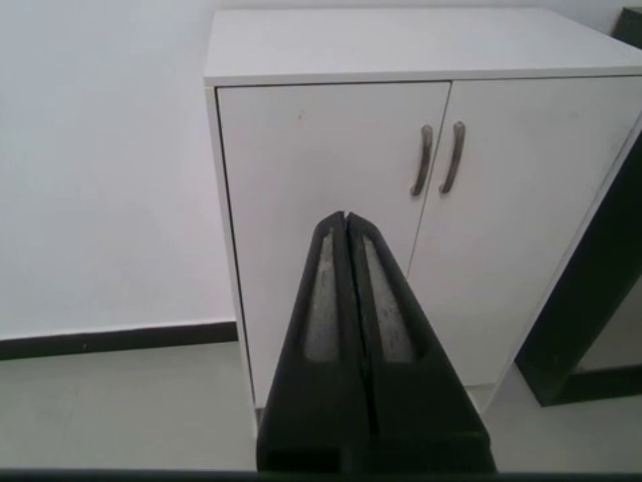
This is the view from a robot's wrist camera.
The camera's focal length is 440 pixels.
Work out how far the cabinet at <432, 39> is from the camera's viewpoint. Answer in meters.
0.555 m, roughly.
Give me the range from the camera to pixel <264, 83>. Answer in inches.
Estimated at 17.4 in.
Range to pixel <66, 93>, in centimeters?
The depth is 70.9 cm.
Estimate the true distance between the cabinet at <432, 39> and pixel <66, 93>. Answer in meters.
Straight line: 0.583 m.
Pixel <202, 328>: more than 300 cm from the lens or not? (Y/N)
N
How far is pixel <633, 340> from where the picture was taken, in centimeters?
92.2 cm, roughly.
